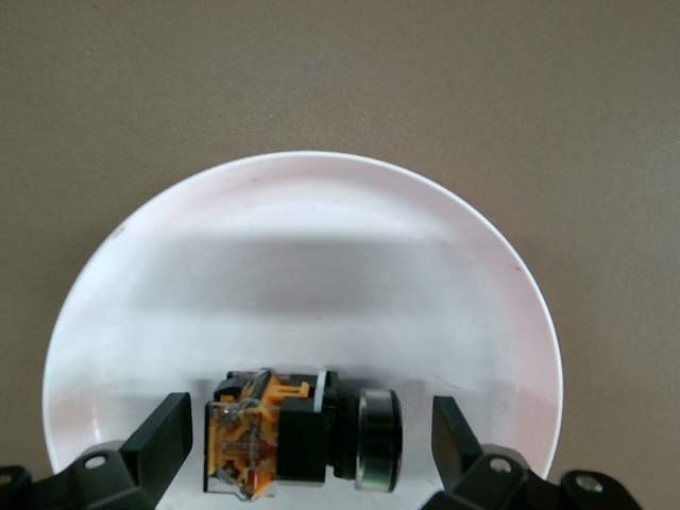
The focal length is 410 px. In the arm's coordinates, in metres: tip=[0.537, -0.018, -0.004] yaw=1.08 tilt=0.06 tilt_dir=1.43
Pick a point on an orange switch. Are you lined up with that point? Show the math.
Orange switch: at (303, 429)
Going straight down, the gripper lands at: (315, 406)
Gap right in the picture ~ -0.004 m
Gap up in the picture ~ 0.005 m (measured in the arm's xy plane; from this camera angle, the point appears below the landing spot)
Picture right, in the arm's axes = (cos(yaw), sin(yaw)) = (cos(1.08), sin(1.08)) = (0.471, 0.882)
Picture up, in the arm's axes = (-sin(yaw), cos(yaw)) = (-0.882, 0.471)
Move = gap right * picture right + gap up * picture up = -0.004 * (0.471, 0.882) + 0.005 * (-0.882, 0.471) = (-0.006, -0.001) m
Target = tip + move = (0.537, -0.018) + (-0.006, -0.001) = (0.531, -0.019) m
Distance to move = sqrt((-0.006)**2 + (-0.001)**2) = 0.006 m
Lined up (within 0.02 m)? 0.006 < 0.02, so yes
